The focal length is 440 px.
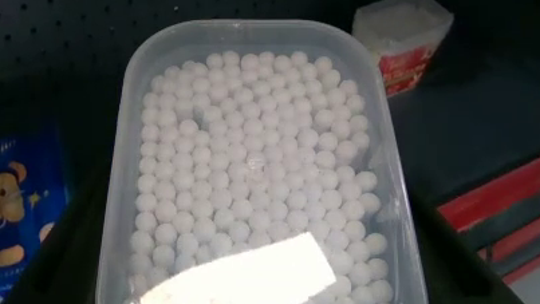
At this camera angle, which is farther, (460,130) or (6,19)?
(460,130)

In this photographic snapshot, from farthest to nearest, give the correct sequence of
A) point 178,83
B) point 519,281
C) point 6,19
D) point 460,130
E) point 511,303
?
point 519,281, point 460,130, point 6,19, point 178,83, point 511,303

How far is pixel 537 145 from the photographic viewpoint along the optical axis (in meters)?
0.493

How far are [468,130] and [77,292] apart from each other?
1.581ft

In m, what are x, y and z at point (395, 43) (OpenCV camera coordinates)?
(0.116, -0.102, 0.443)

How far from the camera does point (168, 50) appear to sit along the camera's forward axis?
0.120 m

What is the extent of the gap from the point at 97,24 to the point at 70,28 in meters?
0.027

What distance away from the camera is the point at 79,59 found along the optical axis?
45.7 centimetres

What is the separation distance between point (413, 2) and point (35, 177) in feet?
1.314

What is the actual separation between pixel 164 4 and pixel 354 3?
10.75 inches

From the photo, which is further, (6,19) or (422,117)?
(422,117)

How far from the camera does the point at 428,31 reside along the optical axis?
45.5 cm

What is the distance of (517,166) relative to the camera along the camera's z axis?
0.473 meters

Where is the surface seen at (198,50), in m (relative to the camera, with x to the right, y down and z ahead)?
(-0.020, -0.028, 0.123)

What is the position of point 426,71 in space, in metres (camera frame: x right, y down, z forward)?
(0.177, -0.091, 0.542)

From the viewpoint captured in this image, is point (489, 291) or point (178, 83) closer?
point (489, 291)

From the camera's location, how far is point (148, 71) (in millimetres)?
117

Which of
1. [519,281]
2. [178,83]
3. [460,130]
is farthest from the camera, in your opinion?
[519,281]

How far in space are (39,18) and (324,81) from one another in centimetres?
38.5

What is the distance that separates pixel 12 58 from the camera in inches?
16.40

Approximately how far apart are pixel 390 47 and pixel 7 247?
0.375 metres

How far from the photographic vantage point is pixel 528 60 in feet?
1.879

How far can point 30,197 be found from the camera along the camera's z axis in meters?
0.320
